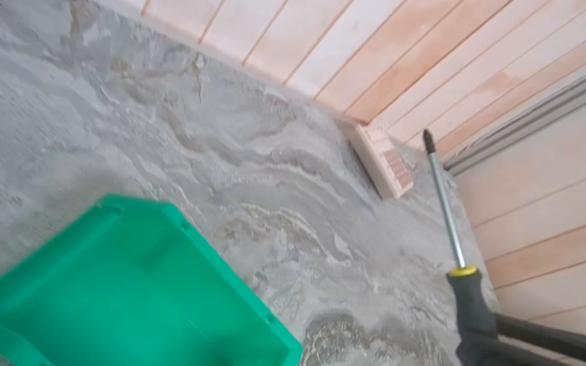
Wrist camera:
What's the camera depth reading for the spot at (x=49, y=113) (cm)? Tell me briefly. Answer: Somewhere near 30.7 centimeters.
depth from camera for the spot at (x=493, y=291)
In cm, please. Tell me briefly. Answer: About 73.8 centimeters from the camera.
Work out how far the spot at (x=320, y=159) is from the camera's viewpoint. In cm, please. Answer in a sentence. Answer: The spot at (x=320, y=159) sits about 51.5 centimeters away.
